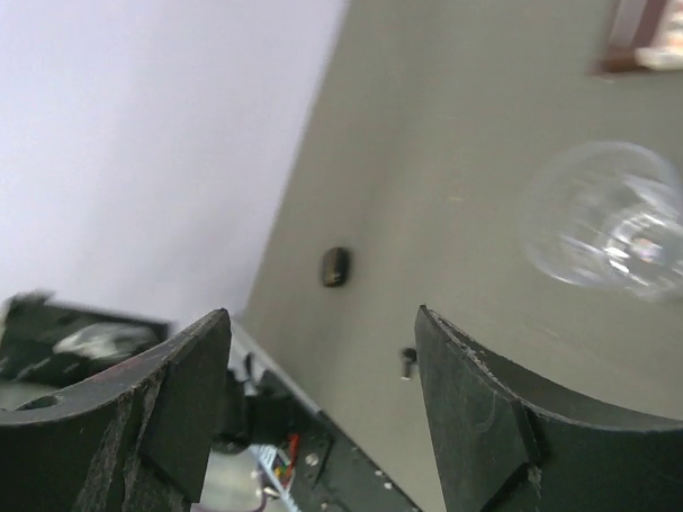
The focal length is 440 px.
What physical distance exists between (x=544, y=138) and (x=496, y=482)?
374 mm

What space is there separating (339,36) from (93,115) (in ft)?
1.386

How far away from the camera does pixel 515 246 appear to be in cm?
38.5

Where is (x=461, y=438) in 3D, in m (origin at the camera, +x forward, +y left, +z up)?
(0.099, -0.027, -0.041)

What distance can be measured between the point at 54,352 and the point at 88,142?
51.4 cm

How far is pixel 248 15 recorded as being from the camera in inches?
29.40

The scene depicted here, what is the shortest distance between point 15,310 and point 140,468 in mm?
253

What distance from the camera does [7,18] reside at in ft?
1.935

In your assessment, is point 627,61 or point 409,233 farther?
point 409,233

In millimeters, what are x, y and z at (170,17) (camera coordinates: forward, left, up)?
(688, 270, 377)

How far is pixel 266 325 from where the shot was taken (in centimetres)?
72.0

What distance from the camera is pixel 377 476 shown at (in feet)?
1.457

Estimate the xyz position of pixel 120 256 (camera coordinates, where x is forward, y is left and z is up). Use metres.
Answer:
(0.723, 0.367, 0.000)

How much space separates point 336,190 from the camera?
0.645 meters

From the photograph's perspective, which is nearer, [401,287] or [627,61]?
[627,61]

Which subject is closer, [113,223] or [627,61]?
[627,61]

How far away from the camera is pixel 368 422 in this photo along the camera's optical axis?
0.476 metres

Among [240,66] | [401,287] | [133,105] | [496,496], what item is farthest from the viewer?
[240,66]

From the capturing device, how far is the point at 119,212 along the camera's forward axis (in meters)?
0.709

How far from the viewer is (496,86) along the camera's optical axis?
0.448 meters

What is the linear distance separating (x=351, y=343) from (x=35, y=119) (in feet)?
1.825

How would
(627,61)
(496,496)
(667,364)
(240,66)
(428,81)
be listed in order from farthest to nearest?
(240,66)
(428,81)
(627,61)
(667,364)
(496,496)

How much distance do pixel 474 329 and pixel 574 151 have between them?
0.172 metres
